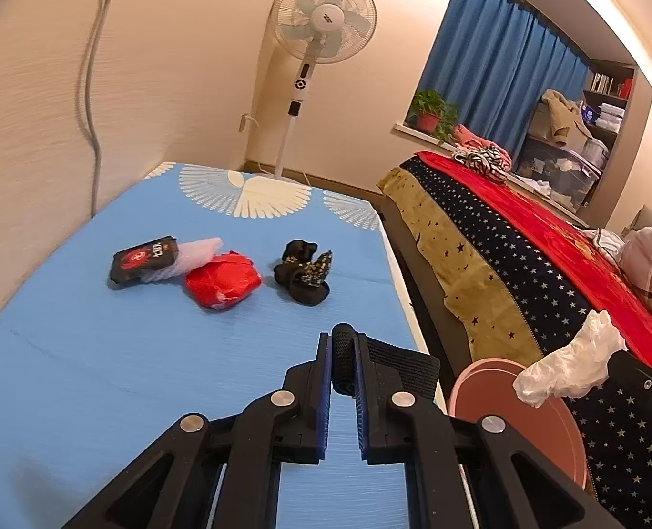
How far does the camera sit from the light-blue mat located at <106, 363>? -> 18.6 centimetres.
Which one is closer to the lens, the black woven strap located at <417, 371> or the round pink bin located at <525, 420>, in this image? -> The black woven strap is closer.
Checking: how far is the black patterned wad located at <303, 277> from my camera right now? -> The depth is 31.7 centimetres.
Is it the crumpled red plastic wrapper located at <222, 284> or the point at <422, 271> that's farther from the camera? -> That would be the point at <422, 271>.
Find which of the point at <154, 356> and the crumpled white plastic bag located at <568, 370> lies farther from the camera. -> The point at <154, 356>, by depth.
